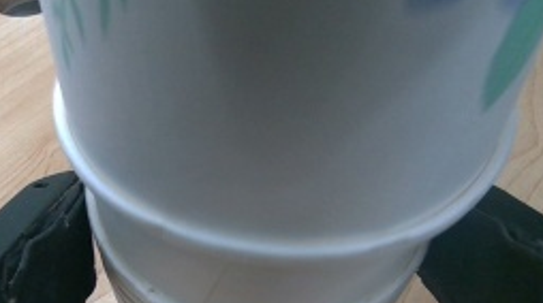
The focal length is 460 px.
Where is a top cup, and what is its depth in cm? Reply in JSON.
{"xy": [289, 82], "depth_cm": 4.2}
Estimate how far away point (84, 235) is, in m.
0.090
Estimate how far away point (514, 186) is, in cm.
22.1
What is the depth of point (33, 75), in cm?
26.1
